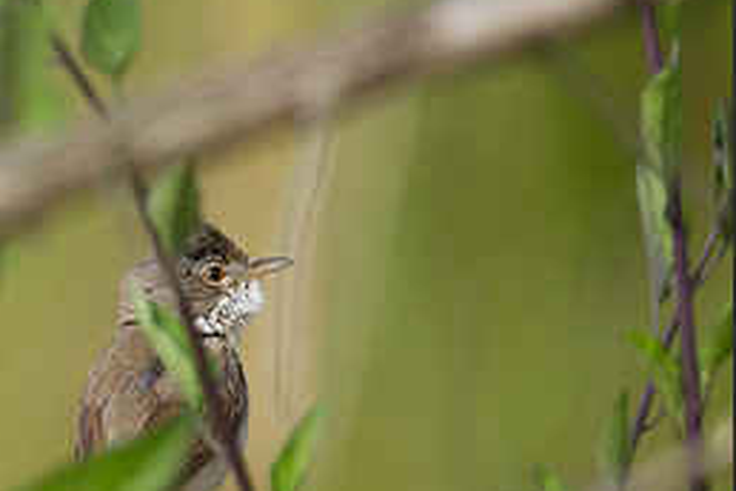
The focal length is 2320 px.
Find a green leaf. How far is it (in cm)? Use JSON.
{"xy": [660, 169], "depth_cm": 58.3}
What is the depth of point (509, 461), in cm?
112.7
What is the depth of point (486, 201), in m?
1.170
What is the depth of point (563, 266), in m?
1.144
